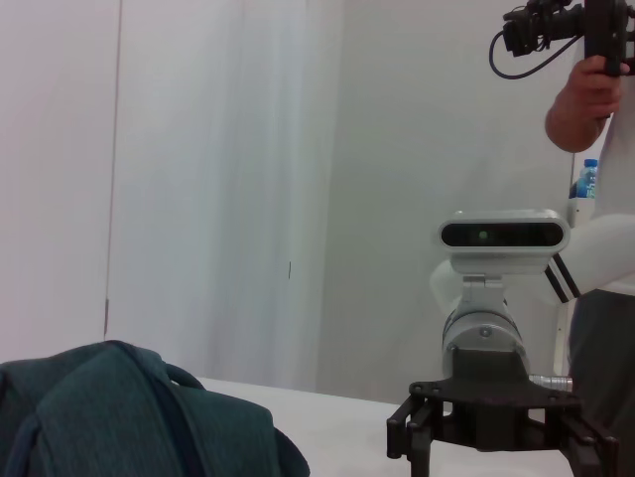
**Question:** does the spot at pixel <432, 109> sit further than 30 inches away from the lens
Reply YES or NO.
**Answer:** YES

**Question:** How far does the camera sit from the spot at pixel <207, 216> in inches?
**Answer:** 39.0 inches

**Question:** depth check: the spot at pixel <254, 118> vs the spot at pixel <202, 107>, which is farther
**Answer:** the spot at pixel <254, 118>

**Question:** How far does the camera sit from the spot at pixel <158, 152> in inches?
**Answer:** 32.5 inches

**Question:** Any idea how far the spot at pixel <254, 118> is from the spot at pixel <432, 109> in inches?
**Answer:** 31.1 inches

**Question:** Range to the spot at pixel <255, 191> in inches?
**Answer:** 47.0 inches

